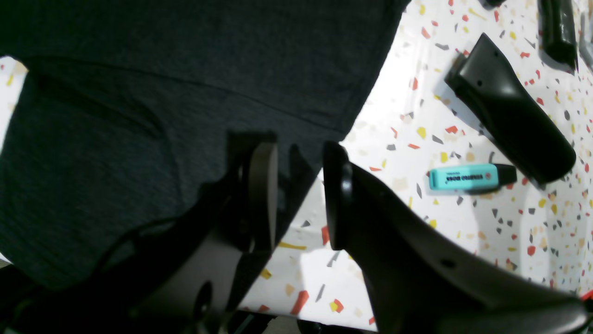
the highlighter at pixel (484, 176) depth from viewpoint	25 cm.
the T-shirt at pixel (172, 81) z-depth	19 cm.
